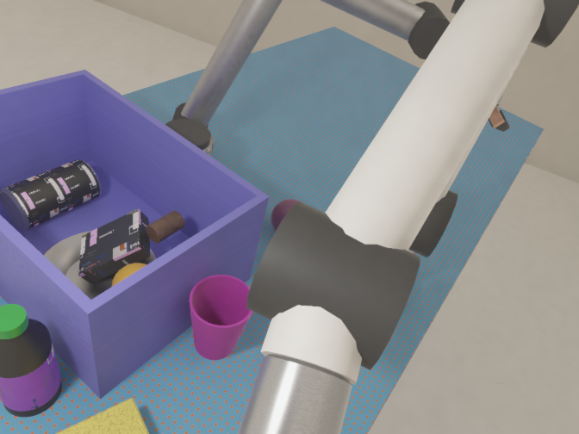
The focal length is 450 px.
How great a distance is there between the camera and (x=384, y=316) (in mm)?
317

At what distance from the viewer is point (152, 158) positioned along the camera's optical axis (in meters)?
0.699

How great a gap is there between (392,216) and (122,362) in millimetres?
361

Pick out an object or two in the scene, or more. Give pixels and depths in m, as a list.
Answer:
- bottle [21,362]: 0.439 m
- can [50,194]: 0.668 m
- box [114,246]: 0.615 m
- cup [218,309]: 0.613 m

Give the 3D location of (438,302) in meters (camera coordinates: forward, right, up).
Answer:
(0.750, 0.249, -0.143)

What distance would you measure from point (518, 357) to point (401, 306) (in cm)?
177.7

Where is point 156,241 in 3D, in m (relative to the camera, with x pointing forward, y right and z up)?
(0.629, -0.182, -0.034)

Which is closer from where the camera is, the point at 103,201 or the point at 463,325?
the point at 103,201

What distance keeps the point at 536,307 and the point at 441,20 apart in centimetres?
180.2

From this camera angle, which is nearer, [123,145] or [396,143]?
[396,143]

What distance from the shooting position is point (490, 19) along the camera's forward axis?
40.1cm

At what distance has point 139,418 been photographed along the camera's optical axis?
0.487m

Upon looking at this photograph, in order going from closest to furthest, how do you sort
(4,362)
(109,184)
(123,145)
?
(4,362)
(123,145)
(109,184)

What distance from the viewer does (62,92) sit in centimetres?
70.1

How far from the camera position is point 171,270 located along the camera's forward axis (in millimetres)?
496

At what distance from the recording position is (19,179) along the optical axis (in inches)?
28.64

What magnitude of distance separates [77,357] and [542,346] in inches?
75.35

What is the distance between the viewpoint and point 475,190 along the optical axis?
1025 millimetres
